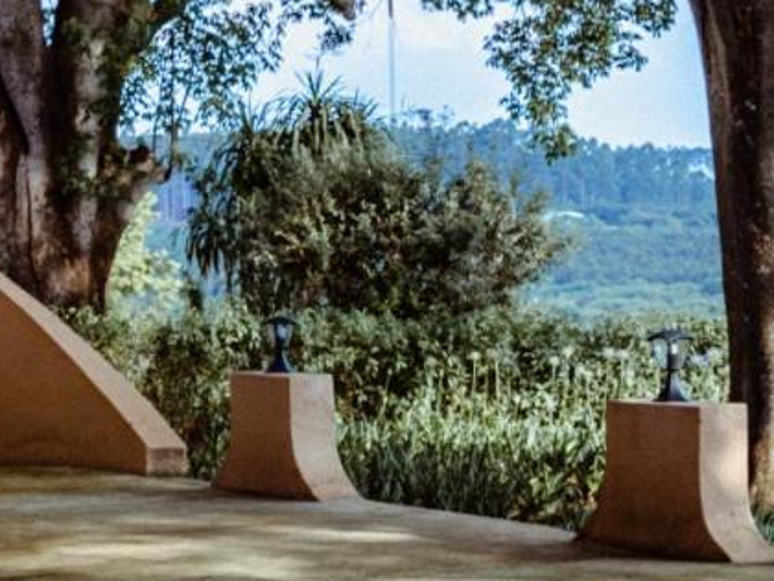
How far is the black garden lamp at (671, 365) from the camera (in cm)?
907.8
